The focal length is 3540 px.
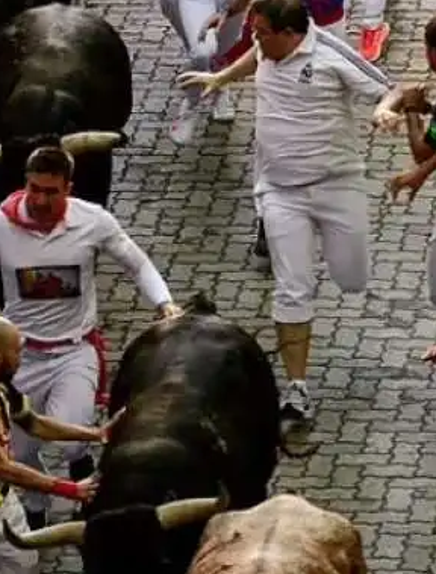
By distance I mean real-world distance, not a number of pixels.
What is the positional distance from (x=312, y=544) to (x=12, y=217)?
2463 mm

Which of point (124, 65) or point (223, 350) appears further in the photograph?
point (124, 65)

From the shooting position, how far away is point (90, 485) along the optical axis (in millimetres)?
14873

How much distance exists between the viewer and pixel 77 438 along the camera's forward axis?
1536 centimetres

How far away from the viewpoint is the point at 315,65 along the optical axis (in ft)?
56.9

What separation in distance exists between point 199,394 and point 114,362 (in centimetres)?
234

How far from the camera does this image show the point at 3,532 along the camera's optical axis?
15101 mm

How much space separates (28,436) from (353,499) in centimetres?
179

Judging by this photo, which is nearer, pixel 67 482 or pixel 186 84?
pixel 67 482

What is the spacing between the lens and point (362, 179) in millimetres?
17793

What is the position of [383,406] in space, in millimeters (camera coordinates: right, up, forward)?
(844, -609, 18050)

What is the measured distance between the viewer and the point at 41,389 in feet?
54.6

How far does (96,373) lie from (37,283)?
21.0 inches

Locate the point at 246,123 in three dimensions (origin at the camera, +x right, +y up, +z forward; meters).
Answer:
(0.17, 0.97, 20.99)

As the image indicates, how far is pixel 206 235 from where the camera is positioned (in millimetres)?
19702

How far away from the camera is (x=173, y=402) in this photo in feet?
52.5

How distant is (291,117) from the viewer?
1746 cm

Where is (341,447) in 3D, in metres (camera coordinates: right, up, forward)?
(0.62, -0.80, 17.71)

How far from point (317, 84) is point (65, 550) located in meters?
2.59

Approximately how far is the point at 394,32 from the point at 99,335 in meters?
5.27

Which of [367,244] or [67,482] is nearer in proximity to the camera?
[67,482]
